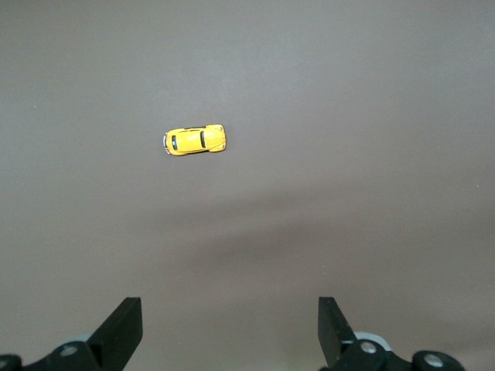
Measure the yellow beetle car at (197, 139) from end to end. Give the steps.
True size: about 11.3 cm
Endpoints: (163, 143), (225, 137)
Size in pixels = sqrt((225 - 163)^2 + (143 - 137)^2) = 62 px
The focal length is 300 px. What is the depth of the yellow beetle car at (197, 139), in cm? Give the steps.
Depth = focal length * true size / size in pixels = 300 * 11.3 / 62 = 54.7 cm
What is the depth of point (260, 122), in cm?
55.0
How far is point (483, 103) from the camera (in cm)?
55.5
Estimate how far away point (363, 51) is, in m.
0.531
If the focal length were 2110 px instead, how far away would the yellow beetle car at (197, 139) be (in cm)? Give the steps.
Depth = focal length * true size / size in pixels = 2110 * 11.3 / 62 = 384.6 cm
